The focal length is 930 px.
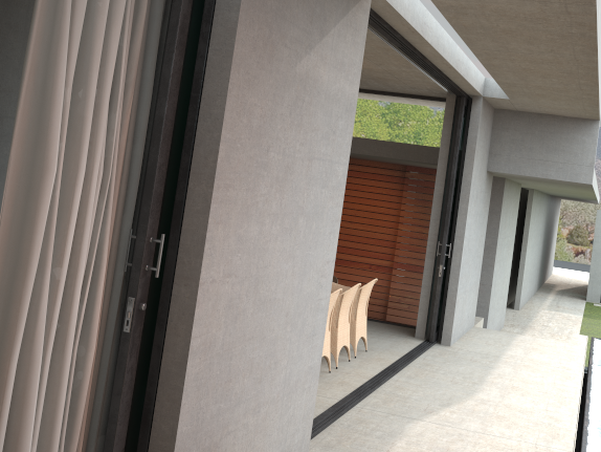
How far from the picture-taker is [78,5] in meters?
3.66

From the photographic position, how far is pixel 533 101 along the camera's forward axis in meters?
11.7

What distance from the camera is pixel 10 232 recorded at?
11.9 ft

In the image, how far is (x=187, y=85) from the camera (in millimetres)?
4290

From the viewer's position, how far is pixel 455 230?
12.1 m

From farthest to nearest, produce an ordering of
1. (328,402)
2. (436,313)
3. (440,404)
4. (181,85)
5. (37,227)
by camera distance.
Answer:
1. (436,313)
2. (440,404)
3. (328,402)
4. (181,85)
5. (37,227)

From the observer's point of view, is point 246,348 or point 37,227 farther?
point 246,348

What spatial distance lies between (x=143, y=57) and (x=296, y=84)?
1.08 meters

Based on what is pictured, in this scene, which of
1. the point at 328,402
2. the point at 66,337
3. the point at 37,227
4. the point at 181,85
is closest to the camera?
the point at 37,227

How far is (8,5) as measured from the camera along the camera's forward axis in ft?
19.7

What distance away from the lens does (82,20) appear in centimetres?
369

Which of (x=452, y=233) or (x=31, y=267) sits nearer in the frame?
(x=31, y=267)

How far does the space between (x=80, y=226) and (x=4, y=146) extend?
8.63 feet

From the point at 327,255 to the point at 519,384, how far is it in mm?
4958

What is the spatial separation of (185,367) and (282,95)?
1490mm

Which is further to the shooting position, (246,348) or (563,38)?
(563,38)

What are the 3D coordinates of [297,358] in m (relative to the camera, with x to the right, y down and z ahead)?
(-0.01, 0.80, 5.82)

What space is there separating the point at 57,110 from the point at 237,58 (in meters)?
0.94

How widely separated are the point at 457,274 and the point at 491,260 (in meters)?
4.16

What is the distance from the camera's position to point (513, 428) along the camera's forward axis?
8.27 m

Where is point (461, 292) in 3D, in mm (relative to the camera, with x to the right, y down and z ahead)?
(2148, 873, 12450)

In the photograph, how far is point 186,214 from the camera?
4.24 m

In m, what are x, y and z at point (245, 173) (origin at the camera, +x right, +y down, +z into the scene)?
(-0.27, -0.26, 4.54)
